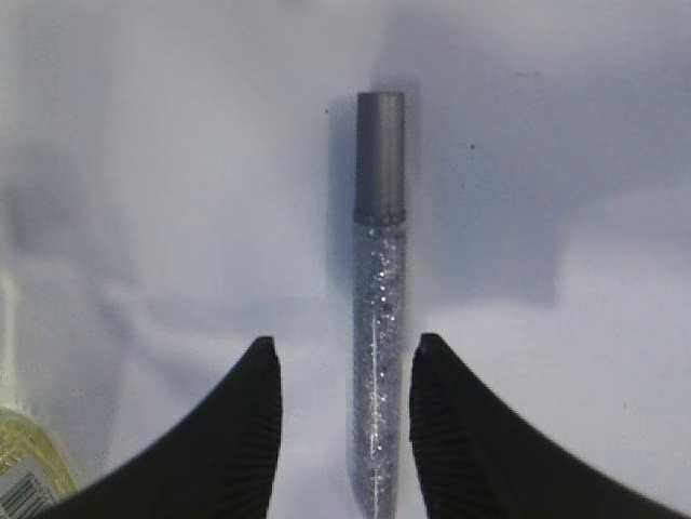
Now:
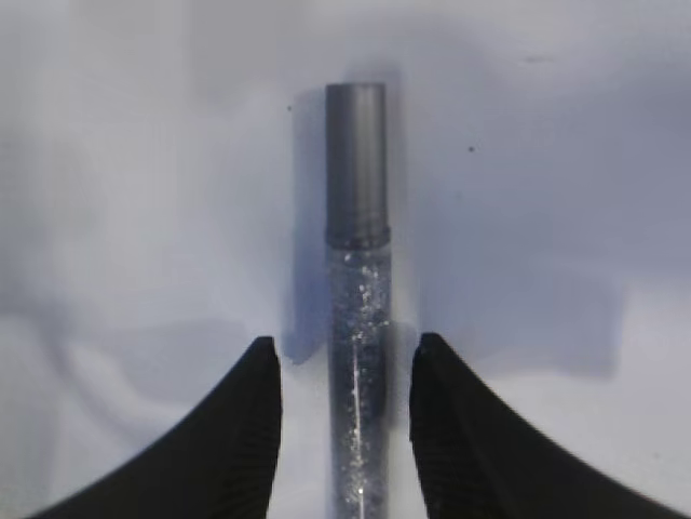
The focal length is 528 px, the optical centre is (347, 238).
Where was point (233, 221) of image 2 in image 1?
[277, 203]
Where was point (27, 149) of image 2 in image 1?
[109, 141]
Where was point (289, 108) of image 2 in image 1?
[326, 111]
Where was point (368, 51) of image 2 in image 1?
[392, 66]
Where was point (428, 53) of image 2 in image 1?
[440, 68]
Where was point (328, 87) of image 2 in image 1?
[359, 94]
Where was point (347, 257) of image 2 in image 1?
[371, 232]
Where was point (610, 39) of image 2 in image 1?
[586, 59]
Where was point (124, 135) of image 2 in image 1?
[190, 131]
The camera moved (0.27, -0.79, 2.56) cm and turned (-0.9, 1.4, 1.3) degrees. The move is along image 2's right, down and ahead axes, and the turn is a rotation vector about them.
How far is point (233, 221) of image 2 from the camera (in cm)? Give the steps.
In image 1: (277, 203)
Lens distortion: small
Without the rotation = (277, 203) rotated by (0.9, -1.4, -1.3) degrees = (263, 196)
Parallax in x = 263 - 233 = 30 px
Pixels from centre = 263 - 347 = -84 px
Depth = (focal length * move right - pixels from centre * move ahead) / parallax = (528 * 0.27 - (-84) * 2.56) / 30 = (142.56 - (-215.04)) / 30 = 357.6 / 30 = 11.9 cm
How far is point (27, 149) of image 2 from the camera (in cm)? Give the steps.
In image 1: (109, 141)
Lens distortion: small
Without the rotation = (109, 141) rotated by (0.9, -1.4, -1.3) degrees = (90, 137)
Parallax in x = 90 - 27 = 63 px
Pixels from centre = 90 - 347 = -257 px
Depth = (focal length * move right - pixels from centre * move ahead) / parallax = (528 * 0.27 - (-257) * 2.56) / 63 = (142.56 - (-657.92)) / 63 = 800.48 / 63 = 12.7 cm
